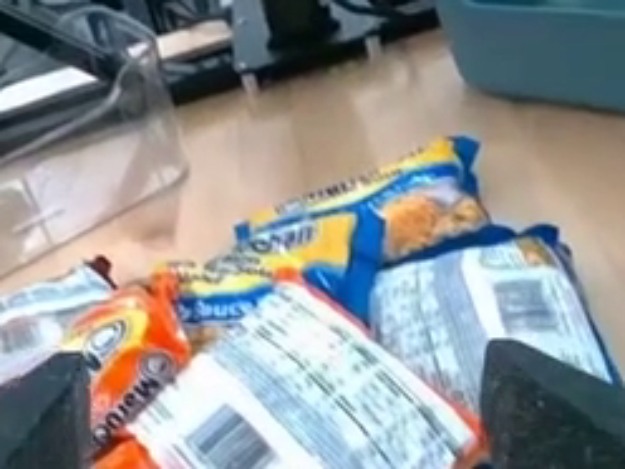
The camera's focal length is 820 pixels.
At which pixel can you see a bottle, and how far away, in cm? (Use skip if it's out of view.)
skip
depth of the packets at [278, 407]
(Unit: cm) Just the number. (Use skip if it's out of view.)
31.6
